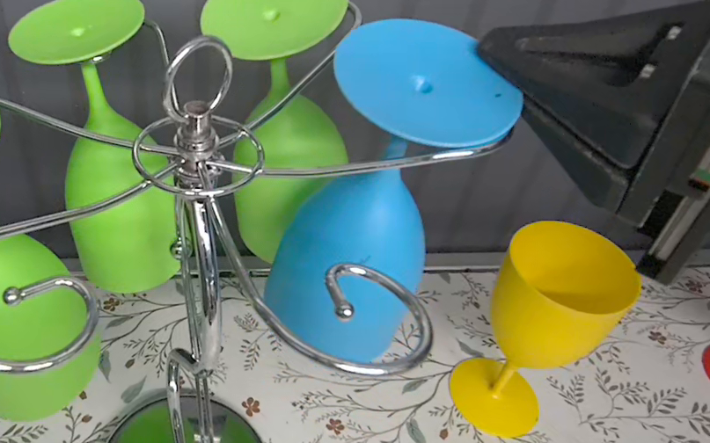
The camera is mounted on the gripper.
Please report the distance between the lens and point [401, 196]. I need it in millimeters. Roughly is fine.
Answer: 302
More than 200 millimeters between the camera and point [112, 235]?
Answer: yes
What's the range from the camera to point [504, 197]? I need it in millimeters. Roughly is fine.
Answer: 707
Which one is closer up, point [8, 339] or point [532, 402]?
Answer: point [8, 339]
